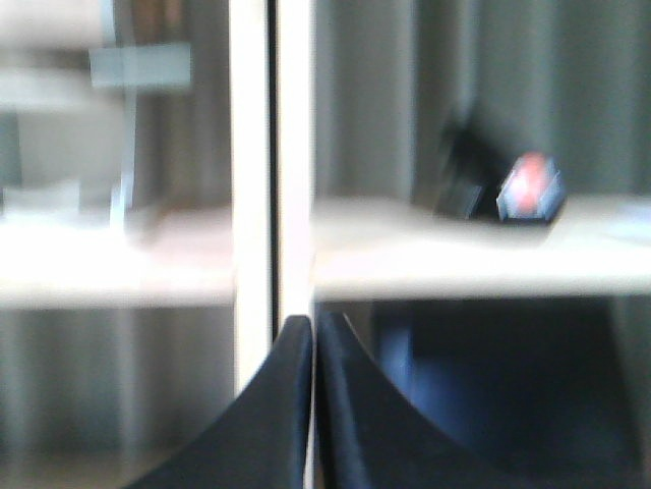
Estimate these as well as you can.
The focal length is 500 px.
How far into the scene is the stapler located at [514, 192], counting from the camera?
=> approximately 36.4 centimeters
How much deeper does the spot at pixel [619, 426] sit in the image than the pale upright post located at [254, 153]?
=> approximately 32.9 centimeters
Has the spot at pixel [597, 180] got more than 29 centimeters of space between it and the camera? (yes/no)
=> yes
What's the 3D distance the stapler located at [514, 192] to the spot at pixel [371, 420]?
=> approximately 32.1 centimeters
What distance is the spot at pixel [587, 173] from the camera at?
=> approximately 68.8 centimeters
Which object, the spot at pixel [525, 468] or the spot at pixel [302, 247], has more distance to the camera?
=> the spot at pixel [525, 468]
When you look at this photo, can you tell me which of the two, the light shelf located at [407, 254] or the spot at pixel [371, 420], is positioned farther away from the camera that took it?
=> the light shelf located at [407, 254]
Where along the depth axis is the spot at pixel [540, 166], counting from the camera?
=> approximately 37.1 centimeters
